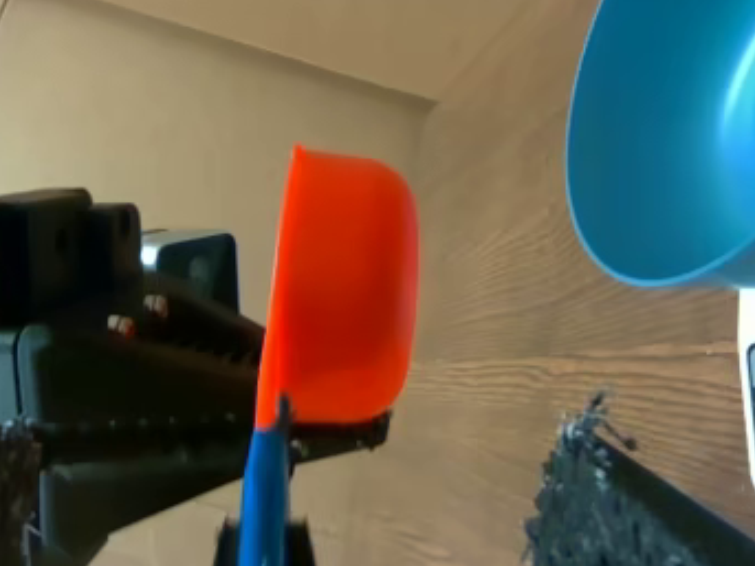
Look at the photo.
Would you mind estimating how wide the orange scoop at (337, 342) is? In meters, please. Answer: Roughly 0.026 m.
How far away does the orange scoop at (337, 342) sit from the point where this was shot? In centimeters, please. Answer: Roughly 12.3 cm.
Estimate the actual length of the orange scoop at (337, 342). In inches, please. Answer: Roughly 1.9 in.
